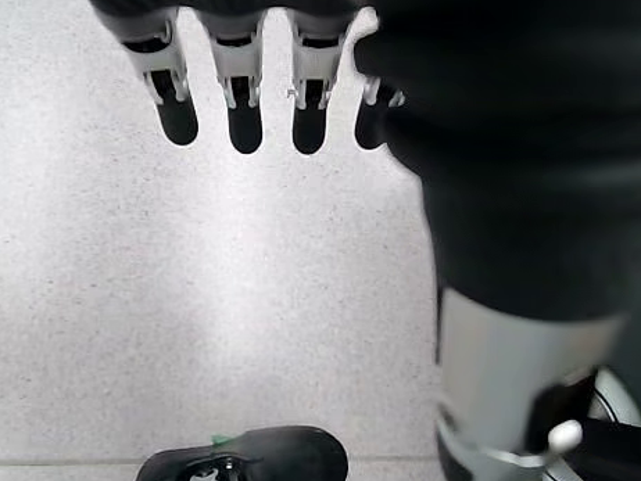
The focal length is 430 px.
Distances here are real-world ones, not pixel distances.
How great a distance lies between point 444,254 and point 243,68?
119 millimetres

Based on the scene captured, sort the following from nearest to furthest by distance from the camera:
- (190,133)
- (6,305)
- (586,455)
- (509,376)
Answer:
1. (509,376)
2. (190,133)
3. (586,455)
4. (6,305)

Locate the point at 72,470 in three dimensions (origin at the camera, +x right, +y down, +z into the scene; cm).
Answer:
(-24.4, 22.7, 39.1)

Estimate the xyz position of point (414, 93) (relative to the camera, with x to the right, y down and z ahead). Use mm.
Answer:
(13, -20, 63)

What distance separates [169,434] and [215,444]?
0.048 m

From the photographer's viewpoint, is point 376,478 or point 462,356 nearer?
point 462,356

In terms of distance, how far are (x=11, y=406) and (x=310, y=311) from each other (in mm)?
324

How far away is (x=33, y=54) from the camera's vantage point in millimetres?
531

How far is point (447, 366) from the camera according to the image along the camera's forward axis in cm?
8.6

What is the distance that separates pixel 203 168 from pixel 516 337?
0.506 metres

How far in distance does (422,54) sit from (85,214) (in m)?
0.509

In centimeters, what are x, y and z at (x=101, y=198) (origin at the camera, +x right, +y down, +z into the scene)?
(-25.5, -4.8, 49.2)

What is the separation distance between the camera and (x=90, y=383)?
1.381 feet

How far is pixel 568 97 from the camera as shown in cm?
5.3

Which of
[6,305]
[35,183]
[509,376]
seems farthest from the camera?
[35,183]

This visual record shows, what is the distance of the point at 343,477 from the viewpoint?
16.77 inches

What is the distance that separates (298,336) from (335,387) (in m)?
0.069

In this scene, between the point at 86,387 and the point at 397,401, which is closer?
the point at 86,387

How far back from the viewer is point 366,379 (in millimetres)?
482

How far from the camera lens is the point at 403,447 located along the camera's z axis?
0.462 m

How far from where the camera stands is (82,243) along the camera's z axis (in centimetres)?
46.9

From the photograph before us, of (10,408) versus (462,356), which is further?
(10,408)

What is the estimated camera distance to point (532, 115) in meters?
0.056
